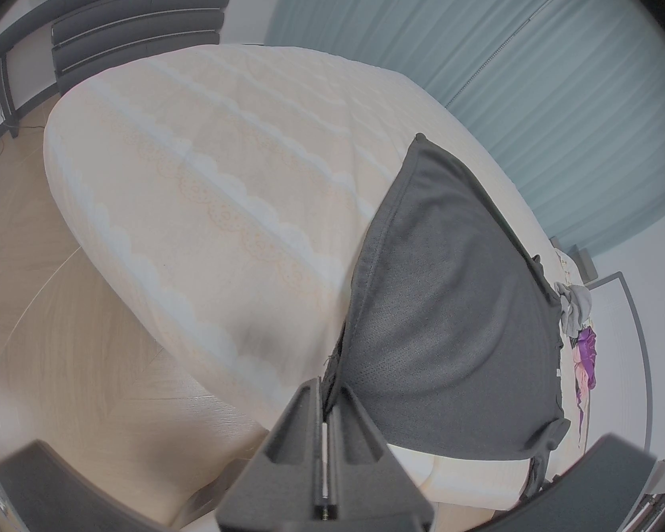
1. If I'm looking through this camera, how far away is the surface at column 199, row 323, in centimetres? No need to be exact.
About 9 cm
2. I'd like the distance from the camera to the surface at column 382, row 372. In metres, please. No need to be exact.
About 0.12 m
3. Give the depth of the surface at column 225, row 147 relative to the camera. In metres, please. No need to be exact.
About 0.14 m
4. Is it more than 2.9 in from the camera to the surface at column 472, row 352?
Yes
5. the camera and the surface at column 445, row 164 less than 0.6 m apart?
Yes
